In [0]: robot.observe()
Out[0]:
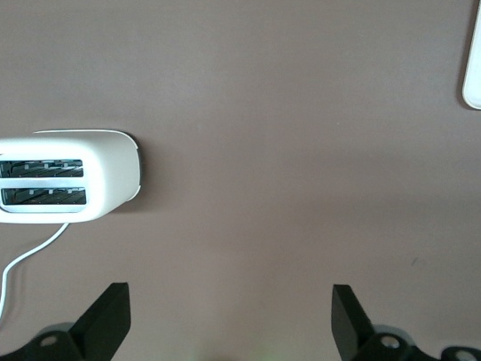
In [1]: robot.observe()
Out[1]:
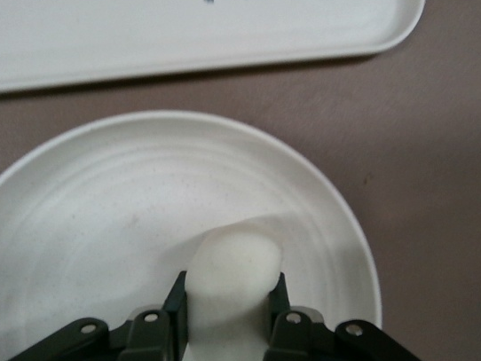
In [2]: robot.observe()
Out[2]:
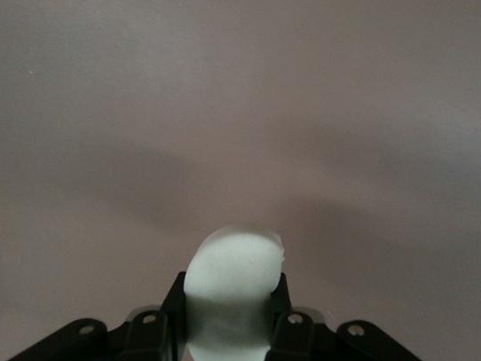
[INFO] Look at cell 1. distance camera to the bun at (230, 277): 13.7 centimetres
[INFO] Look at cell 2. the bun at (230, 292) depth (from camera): 13.6 centimetres
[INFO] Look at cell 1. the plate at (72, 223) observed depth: 17.1 centimetres
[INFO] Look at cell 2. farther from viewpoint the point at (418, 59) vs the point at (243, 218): The point at (243, 218)
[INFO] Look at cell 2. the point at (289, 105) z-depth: 25.3 centimetres
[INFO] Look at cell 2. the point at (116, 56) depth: 26.0 centimetres
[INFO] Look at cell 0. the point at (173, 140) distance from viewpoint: 65.2 centimetres
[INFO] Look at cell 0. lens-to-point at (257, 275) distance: 69.9 centimetres
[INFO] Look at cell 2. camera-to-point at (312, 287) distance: 28.6 centimetres
